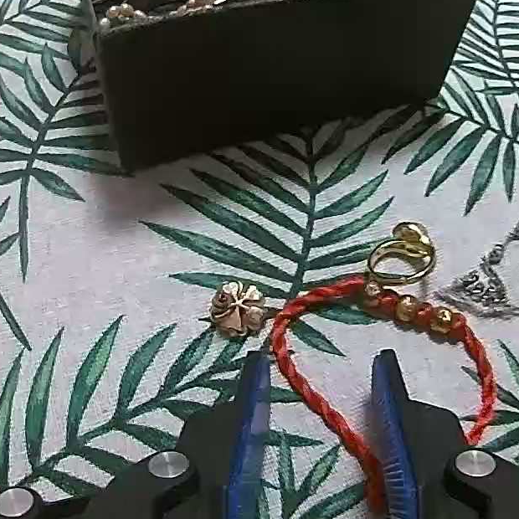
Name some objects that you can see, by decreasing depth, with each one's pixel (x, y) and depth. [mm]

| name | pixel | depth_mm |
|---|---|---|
| gold ring | [410, 242] | 160 |
| gold flower charm | [237, 309] | 137 |

